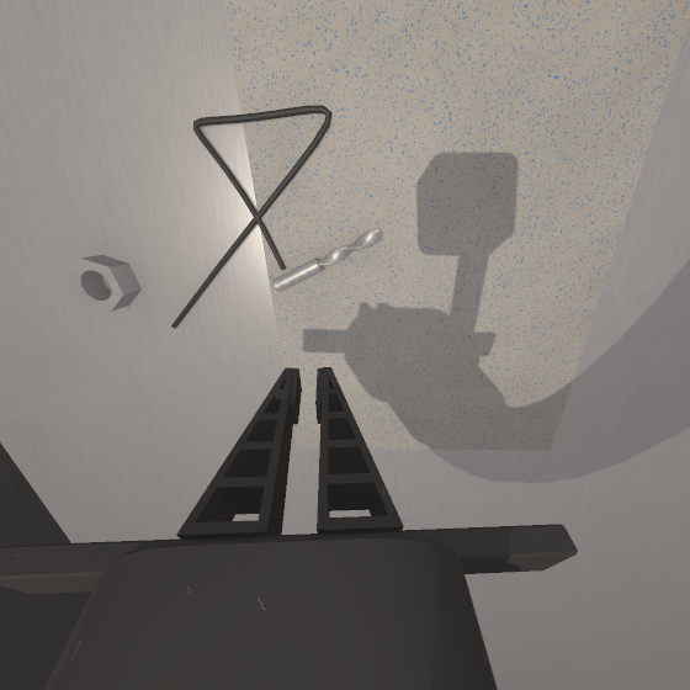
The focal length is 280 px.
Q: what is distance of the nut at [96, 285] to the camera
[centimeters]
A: About 23.9 cm.
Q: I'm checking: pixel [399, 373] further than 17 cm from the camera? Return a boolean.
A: True
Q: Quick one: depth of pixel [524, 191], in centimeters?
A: About 19.4 cm.
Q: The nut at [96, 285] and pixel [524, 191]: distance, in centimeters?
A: About 34.4 cm.
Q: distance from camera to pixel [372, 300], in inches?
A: About 9.2 in.
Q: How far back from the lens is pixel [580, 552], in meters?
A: About 0.348 m.
